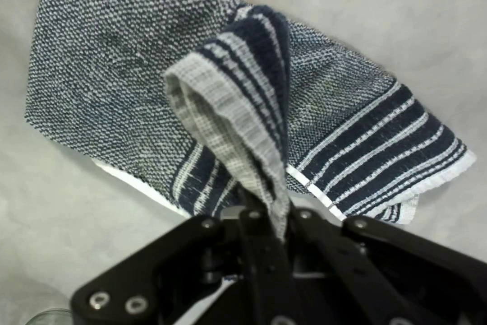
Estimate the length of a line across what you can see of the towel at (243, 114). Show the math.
Actual span ≈ 40.6 cm
Endpoints: (30, 65), (468, 166)
Span in the image = √((468 − 30)² + (166 − 65)²) = 449 px
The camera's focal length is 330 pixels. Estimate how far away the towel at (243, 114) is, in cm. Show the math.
Depth = focal length × actual span / span in the image = 330 × 40.6 / 449 = 29.8 cm
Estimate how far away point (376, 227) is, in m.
0.118
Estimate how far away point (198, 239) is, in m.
0.111
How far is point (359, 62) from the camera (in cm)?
30.0
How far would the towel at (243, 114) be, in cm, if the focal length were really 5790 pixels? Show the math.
Depth = focal length × actual span / span in the image = 5790 × 40.6 / 449 = 523.6 cm
